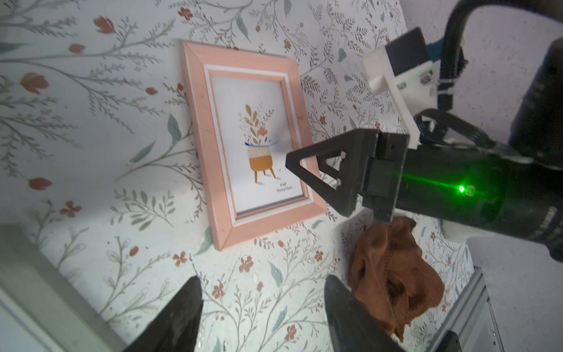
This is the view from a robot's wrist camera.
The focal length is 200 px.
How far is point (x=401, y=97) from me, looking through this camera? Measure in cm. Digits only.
16.1
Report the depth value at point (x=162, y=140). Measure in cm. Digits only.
17.9
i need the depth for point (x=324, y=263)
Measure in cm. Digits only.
25.0
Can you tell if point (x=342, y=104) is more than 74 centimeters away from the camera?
No
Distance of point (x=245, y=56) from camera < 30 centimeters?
Yes
